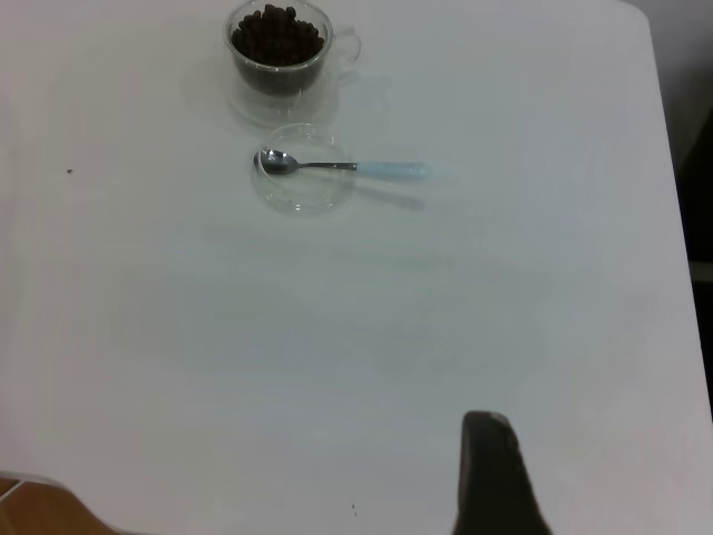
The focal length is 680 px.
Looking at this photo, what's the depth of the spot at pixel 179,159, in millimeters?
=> approximately 567 millimeters
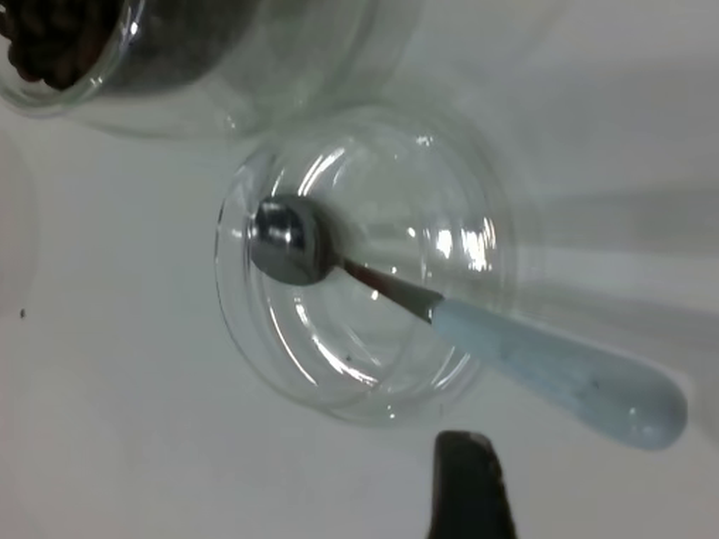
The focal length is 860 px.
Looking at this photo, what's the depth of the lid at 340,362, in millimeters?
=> approximately 247 millimeters
